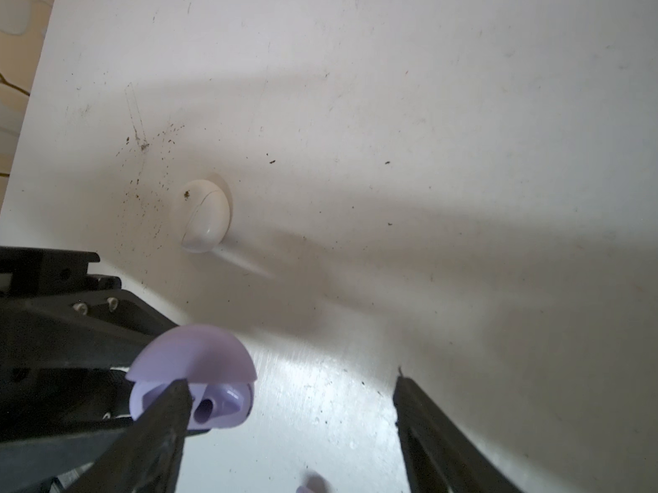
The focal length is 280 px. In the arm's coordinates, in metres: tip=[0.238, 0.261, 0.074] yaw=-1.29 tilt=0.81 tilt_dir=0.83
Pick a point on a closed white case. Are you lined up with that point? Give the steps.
Closed white case: at (205, 217)
Going straight down, the gripper lands at: (347, 357)
Gap right in the image: about -0.087 m
Gap up in the image: about 0.079 m
Image right, in the arm's axes = (cos(yaw), sin(yaw)) = (cos(-1.29), sin(-1.29)) = (0.277, -0.961)
Image up, in the arm's axes = (-sin(yaw), cos(yaw)) = (0.961, 0.277)
Move = gap right * image right + gap up * image up = -0.087 * (0.277, -0.961) + 0.079 * (0.961, 0.277) = (0.052, 0.105) m
Target = tip + move = (0.238, 0.261) + (0.052, 0.105) = (0.290, 0.366) m
Distance to move = sqrt(0.052^2 + 0.105^2) = 0.117 m
Lined up (within 0.02 m)? 0.117 >= 0.02, so no
